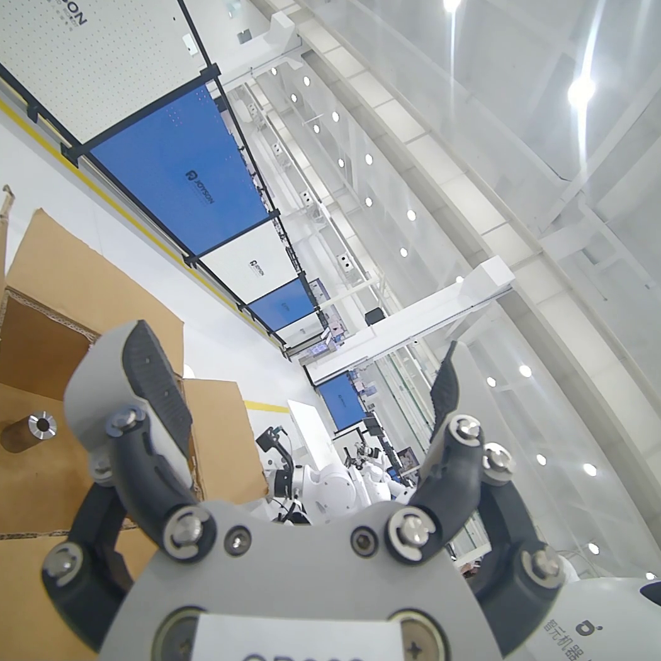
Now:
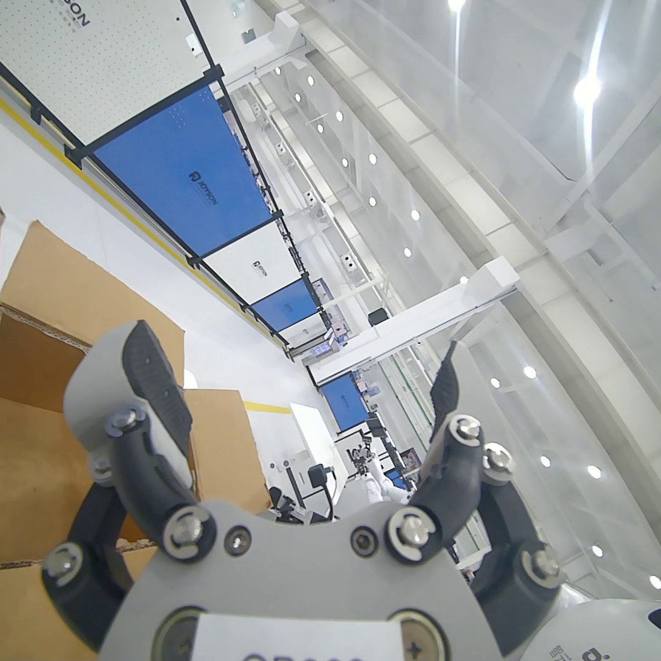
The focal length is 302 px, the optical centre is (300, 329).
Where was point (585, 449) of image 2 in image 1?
[581, 447]
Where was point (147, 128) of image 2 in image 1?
[144, 127]
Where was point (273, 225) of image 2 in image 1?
[270, 224]
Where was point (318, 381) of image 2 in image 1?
[315, 380]
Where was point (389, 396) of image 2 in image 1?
[386, 396]
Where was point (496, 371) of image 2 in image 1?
[492, 370]
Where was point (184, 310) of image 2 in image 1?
[181, 309]
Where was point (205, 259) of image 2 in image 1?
[202, 258]
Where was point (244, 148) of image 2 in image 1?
[241, 148]
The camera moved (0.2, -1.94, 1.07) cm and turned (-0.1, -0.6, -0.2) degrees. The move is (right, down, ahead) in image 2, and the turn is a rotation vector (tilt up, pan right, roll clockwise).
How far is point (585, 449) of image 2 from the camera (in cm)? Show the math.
Same point in image 1: (581, 447)
Lens distortion: too large to triangulate
Depth by eye ≈ 507.7 cm
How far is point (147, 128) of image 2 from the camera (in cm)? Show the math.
Same point in image 1: (144, 127)
Lens distortion: too large to triangulate
Depth by eye ≈ 203.3 cm
